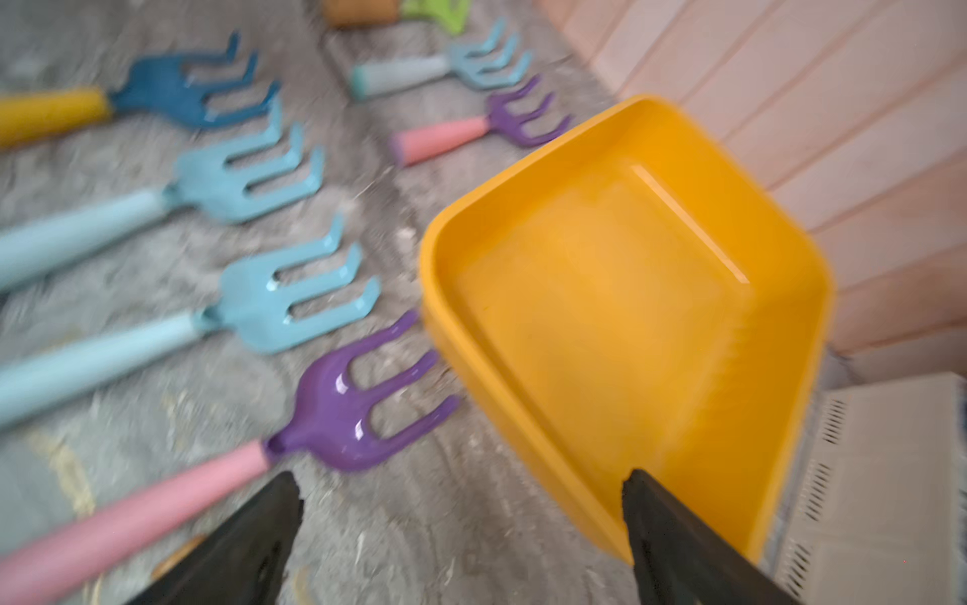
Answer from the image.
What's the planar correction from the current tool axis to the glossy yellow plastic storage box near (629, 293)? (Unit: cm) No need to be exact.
15 centimetres to the right and 5 centimetres down
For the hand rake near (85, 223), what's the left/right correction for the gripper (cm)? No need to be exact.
25 centimetres to the left
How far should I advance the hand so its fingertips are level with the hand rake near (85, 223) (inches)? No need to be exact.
approx. 6 inches
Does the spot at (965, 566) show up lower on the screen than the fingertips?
yes
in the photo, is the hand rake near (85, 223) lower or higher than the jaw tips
higher
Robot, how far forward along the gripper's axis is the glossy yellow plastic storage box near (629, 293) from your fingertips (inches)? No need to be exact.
approx. 9 inches
